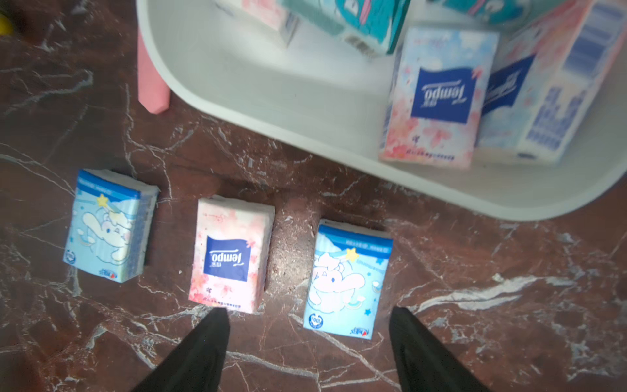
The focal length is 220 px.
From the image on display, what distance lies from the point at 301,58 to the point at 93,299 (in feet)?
0.90

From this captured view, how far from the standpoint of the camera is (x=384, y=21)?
129 mm

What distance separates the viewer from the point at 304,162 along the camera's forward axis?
0.577 feet

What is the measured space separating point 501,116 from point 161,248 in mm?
264

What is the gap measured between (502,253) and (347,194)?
127 mm

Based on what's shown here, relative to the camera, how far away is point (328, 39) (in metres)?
0.16

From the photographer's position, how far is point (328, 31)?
139mm

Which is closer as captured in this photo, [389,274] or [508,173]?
[508,173]

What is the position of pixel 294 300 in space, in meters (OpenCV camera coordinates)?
(-0.012, 0.087, 0.191)

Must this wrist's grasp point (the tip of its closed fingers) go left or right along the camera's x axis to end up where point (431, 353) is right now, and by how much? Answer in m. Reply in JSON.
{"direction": "right", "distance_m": 0.037}

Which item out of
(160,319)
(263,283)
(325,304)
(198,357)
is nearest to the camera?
(198,357)

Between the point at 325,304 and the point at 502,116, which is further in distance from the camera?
the point at 325,304

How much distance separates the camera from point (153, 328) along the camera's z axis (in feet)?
0.67

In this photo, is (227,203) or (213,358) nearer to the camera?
(213,358)

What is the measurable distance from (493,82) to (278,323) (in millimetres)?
231

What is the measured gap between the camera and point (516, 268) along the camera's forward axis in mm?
172

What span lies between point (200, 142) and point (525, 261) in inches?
10.72

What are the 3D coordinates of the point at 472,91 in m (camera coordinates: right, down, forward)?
(0.096, -0.056, 0.129)

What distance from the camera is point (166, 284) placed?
19.9cm

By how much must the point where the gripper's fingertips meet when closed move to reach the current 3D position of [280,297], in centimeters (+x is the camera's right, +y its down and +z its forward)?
(-2.5, 3.4, 9.6)

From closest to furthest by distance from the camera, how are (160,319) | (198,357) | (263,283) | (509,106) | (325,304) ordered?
1. (198,357)
2. (509,106)
3. (325,304)
4. (263,283)
5. (160,319)

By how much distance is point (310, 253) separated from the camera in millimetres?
185

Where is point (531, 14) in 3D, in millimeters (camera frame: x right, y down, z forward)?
(132, -98, 129)

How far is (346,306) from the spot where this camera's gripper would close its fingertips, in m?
0.07

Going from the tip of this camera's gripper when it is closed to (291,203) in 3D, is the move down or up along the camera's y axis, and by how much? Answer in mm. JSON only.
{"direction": "up", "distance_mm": 43}

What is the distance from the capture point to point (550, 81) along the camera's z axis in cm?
10.6

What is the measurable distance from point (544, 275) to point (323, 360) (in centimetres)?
18.9
